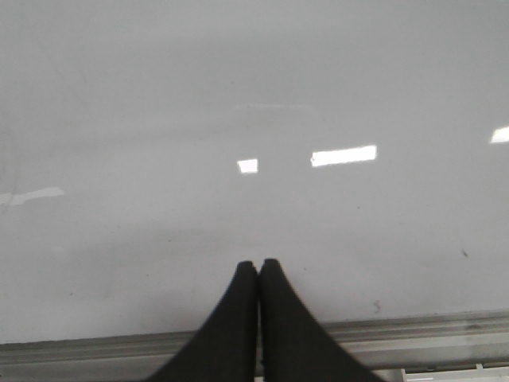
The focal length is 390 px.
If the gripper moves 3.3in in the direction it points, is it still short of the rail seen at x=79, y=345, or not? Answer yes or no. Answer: no
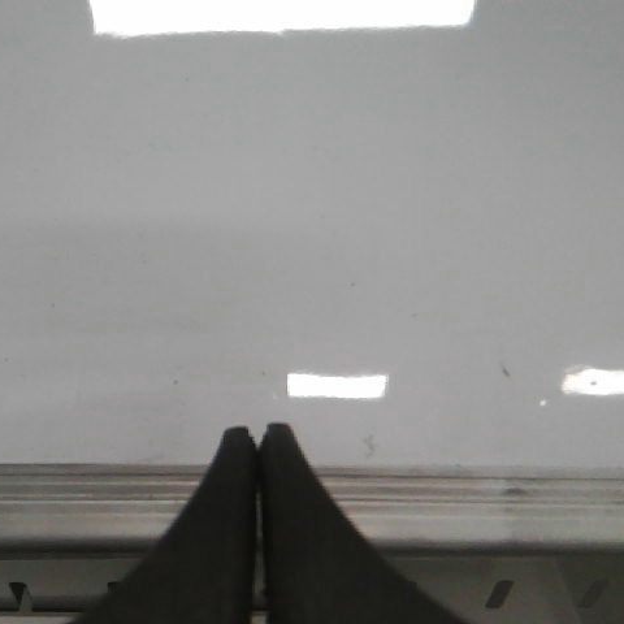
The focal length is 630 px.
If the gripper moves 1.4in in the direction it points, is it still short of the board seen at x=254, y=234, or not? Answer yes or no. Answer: yes
